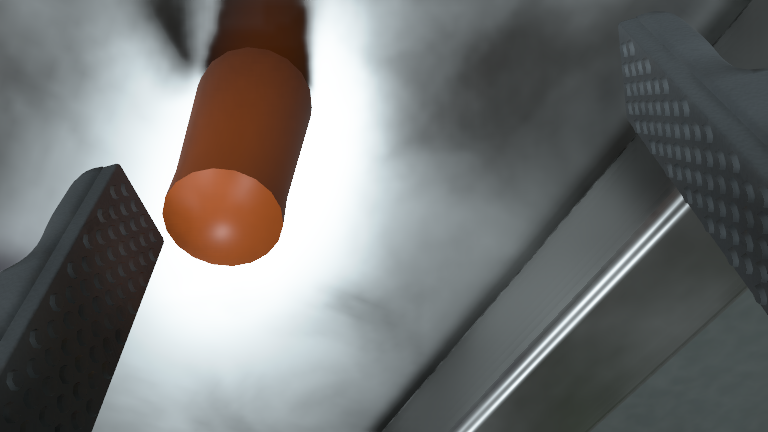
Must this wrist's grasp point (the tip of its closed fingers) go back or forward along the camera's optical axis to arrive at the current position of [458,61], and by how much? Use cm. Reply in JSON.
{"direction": "forward", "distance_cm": 3.5}

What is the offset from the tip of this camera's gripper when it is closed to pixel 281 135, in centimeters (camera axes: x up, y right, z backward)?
(0.2, -2.0, -0.8)

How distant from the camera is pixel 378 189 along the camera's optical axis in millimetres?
202

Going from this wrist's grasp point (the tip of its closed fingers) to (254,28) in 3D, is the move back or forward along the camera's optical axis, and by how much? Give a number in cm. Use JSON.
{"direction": "forward", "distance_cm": 2.8}

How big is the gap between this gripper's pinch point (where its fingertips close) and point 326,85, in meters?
0.043

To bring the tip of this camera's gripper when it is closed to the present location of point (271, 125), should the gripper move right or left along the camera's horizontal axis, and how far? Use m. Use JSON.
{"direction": "left", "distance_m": 0.022}

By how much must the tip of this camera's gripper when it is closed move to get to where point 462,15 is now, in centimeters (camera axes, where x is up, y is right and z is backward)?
(3.4, 2.2, -2.8)

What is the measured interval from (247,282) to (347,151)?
2.26 inches

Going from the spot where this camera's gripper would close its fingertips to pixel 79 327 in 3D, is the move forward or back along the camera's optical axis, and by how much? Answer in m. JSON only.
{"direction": "back", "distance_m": 0.027}

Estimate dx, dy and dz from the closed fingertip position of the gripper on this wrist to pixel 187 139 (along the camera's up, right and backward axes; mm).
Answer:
(1, -40, -5)

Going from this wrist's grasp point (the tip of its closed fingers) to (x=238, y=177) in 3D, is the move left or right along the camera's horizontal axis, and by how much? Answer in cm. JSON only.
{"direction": "left", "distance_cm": 2.5}

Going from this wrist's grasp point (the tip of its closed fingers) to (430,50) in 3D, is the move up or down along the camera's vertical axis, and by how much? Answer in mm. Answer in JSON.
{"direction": "up", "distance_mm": 27}

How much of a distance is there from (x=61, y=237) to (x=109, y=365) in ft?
0.081

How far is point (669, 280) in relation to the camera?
0.179 m

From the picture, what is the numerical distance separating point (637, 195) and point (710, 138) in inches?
3.26

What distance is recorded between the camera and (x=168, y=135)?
18.9 centimetres

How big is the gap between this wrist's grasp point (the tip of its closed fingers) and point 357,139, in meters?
0.047

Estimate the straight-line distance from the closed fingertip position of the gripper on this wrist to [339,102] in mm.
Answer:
44

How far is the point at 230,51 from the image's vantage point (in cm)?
17.6

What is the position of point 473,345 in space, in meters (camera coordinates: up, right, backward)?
(-0.042, 0.029, -0.223)
